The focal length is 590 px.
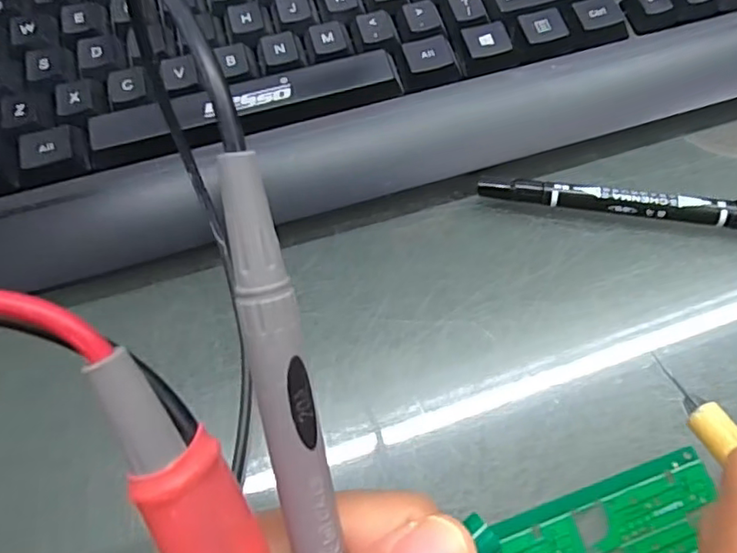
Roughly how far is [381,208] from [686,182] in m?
0.123

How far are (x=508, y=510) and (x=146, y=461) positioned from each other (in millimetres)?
119

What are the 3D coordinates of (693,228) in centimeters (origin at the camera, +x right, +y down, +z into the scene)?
(12.4, -1.8, 21.0)

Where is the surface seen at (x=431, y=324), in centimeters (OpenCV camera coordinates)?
(2.3, 1.6, 20.8)

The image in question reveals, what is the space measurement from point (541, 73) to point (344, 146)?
84 millimetres

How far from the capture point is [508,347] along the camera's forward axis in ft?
0.656

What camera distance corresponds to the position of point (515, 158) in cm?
23.2

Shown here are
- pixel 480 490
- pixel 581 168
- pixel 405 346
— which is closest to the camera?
pixel 480 490

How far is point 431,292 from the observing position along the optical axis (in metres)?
0.213

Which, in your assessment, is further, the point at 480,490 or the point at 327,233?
the point at 327,233

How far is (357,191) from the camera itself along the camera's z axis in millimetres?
227

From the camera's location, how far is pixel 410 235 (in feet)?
0.740

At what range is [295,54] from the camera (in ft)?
0.752

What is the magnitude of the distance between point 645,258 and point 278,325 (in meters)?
0.159

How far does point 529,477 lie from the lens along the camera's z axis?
0.182m

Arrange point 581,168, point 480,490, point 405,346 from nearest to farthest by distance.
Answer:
point 480,490
point 405,346
point 581,168

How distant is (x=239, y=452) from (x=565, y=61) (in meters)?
0.186

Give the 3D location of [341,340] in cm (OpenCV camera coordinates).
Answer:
(-0.8, 2.1, 20.8)

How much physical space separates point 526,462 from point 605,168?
0.394 feet

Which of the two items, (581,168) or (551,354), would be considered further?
(581,168)

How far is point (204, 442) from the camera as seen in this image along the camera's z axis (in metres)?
0.104

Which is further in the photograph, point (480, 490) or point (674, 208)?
point (674, 208)

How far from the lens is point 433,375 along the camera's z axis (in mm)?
199
